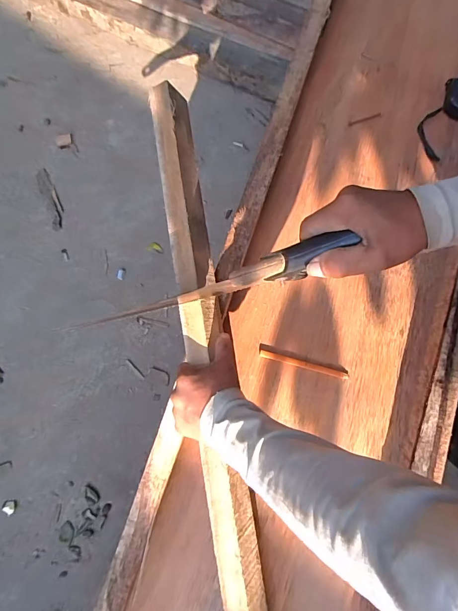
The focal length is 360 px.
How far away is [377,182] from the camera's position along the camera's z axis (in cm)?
66.8

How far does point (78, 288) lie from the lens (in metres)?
1.154

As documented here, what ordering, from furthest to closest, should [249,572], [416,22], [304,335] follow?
[416,22], [304,335], [249,572]

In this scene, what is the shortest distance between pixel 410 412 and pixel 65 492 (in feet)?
3.088

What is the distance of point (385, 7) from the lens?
28.54 inches

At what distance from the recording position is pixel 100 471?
3.360ft

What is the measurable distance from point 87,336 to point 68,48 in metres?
1.063

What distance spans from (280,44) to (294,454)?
4.417 feet

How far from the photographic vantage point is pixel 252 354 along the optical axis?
605mm

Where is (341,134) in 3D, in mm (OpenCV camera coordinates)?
(216, -330, 694)

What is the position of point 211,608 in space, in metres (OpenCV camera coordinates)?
(-0.026, 0.448, 0.531)

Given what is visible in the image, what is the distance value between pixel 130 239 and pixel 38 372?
0.505 m

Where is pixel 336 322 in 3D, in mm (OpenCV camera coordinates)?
(187, 30, 624)

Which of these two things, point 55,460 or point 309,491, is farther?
point 55,460

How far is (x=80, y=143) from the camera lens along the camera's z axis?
4.105 feet

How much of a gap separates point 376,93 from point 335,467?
28.09 inches

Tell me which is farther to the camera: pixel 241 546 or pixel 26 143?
pixel 26 143

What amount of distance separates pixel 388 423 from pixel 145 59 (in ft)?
4.732

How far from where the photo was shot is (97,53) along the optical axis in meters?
1.308

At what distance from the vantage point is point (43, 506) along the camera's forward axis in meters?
1.007

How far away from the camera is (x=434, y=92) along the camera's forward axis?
70.1cm

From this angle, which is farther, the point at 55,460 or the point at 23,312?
the point at 23,312

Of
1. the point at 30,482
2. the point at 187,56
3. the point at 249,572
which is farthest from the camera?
the point at 187,56
